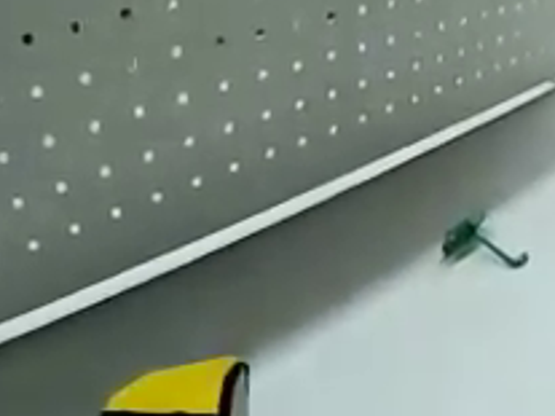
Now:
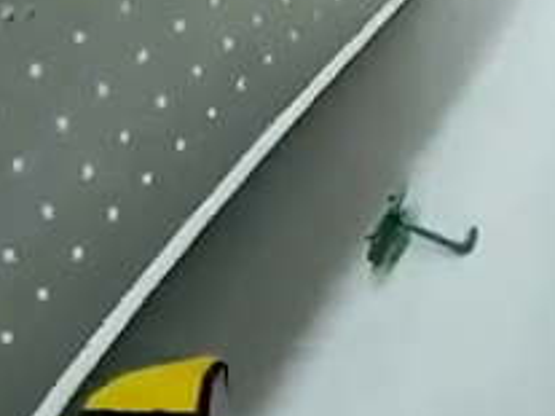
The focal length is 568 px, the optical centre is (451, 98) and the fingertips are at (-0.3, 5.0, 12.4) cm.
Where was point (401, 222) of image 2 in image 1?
[475, 233]
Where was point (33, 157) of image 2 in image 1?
[174, 105]
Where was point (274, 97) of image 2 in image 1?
[388, 138]
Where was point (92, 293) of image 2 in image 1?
[199, 215]
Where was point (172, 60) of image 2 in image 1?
[317, 78]
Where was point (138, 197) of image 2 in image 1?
[258, 163]
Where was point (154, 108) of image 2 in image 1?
[290, 107]
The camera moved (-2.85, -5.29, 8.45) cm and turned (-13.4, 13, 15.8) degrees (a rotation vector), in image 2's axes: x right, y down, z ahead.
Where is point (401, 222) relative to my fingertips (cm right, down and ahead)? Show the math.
Same point in image 1: (475, 233)
Lens distortion: small
Corrected for the turn = (475, 233) rotated by (13.4, -13, -15.8) degrees = (364, 106)
Parallax in y = 106 − 222 = -116 px
Pixels from centre = 106 − 98 = 8 px
Depth = (focal length × move down − pixels from centre × move ahead) ÷ parallax = (568 × (-5.29) − 8 × 8.45) ÷ (-116) = (-3004.72 − 67.6) ÷ (-116) = -3072.32 ÷ (-116) = 26.5 cm
Right of the camera = (x − centre x) × depth ÷ focal length = (401 − 451) × 26.5 ÷ 568 = -2.3 cm
Down from the camera = (y − centre y) × depth ÷ focal length = (222 − 98) × 26.5 ÷ 568 = 5.8 cm
Offset = (right, down, depth) − fingertips = (-2.3, 5.8, 26.5) − (-0.3, 5.0, 12.4) = (-2.0, 0.8, 14.1) cm
Between the fingers? no
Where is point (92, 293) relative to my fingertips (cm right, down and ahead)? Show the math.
Same point in image 1: (199, 215)
Lens distortion: too large to triangulate
Depth by eye ≈ 20.8 cm
Right of the camera ≈ -16.2 cm
Down from the camera ≈ 8.8 cm
Offset = (right, down, depth) − fingertips = (-16.2, 8.8, 20.8) − (-0.3, 5.0, 12.4) = (-15.9, 3.8, 8.4) cm
Between the fingers? no
